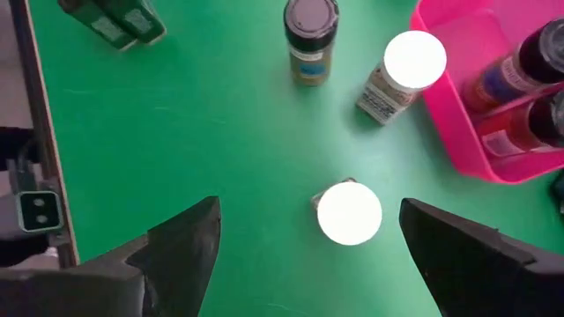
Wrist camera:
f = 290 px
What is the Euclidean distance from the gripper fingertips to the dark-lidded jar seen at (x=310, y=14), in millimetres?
My estimate: 176 millimetres.
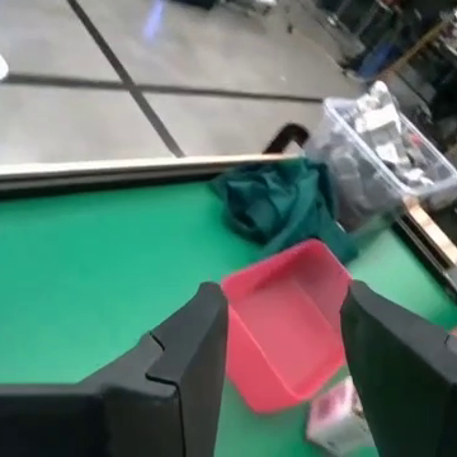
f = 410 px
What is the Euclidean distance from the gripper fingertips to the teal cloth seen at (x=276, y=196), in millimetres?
My estimate: 423 millimetres.
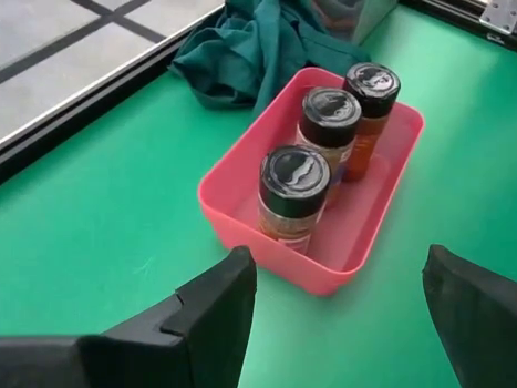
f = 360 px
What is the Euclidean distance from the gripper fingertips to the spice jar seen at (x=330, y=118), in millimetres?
My estimate: 160 millimetres.
